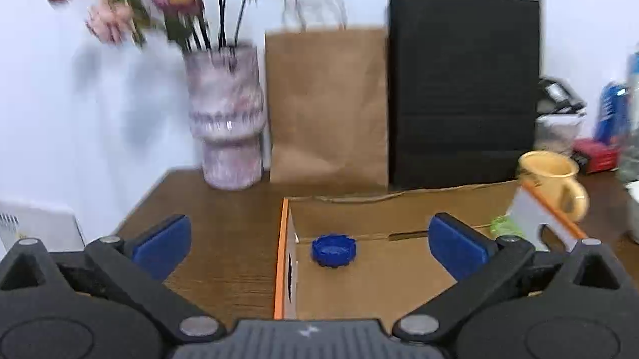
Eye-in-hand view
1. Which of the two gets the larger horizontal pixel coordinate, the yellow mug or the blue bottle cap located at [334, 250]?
the yellow mug
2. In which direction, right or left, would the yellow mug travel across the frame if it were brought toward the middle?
left
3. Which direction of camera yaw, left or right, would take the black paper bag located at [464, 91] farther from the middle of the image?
left
